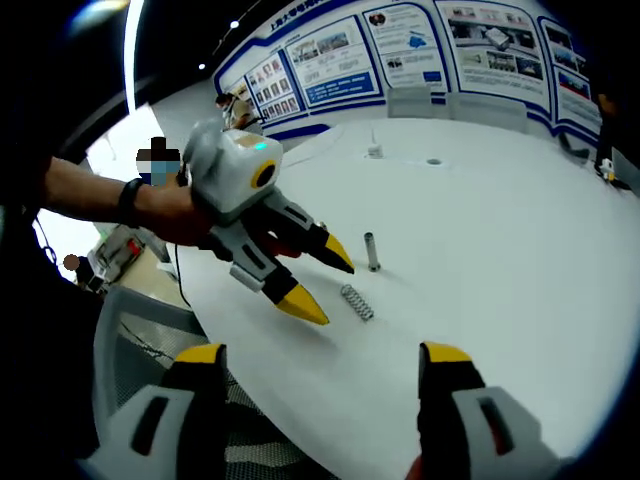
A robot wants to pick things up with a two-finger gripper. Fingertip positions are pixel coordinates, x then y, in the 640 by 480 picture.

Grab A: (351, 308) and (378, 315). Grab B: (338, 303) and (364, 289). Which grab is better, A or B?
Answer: B

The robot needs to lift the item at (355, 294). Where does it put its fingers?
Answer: [[344, 312], [369, 295]]

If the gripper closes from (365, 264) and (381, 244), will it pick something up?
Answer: Yes

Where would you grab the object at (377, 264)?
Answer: [[362, 265], [380, 242]]

